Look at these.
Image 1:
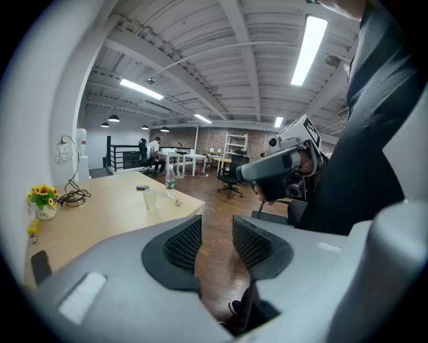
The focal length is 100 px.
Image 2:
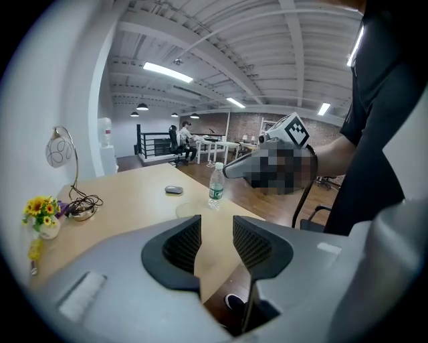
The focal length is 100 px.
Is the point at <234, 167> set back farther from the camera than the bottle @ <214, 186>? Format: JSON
{"answer": false}
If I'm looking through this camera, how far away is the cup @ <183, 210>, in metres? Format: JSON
{"answer_m": 0.34}
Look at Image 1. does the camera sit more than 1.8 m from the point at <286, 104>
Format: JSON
{"answer": true}
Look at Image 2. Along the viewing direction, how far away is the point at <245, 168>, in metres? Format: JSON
{"answer_m": 0.18}
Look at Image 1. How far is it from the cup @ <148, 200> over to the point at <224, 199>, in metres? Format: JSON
{"answer_m": 2.04}
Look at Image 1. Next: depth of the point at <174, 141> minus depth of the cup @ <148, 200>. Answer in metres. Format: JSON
{"answer_m": 5.11}
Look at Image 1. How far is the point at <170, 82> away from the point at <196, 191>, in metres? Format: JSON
{"answer_m": 3.30}
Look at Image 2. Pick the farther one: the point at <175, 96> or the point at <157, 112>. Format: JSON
{"answer": "point at <157, 112>"}
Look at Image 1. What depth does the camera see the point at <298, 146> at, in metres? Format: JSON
{"answer_m": 0.13}
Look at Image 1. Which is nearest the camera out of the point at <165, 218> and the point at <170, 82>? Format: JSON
{"answer": "point at <165, 218>"}
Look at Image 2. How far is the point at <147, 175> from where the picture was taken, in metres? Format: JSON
{"answer_m": 0.70}
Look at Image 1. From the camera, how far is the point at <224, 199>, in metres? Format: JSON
{"answer_m": 2.37}
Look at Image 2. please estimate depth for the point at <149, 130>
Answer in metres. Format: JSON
{"answer_m": 4.78}
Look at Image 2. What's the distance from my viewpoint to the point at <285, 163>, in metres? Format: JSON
{"answer_m": 0.16}
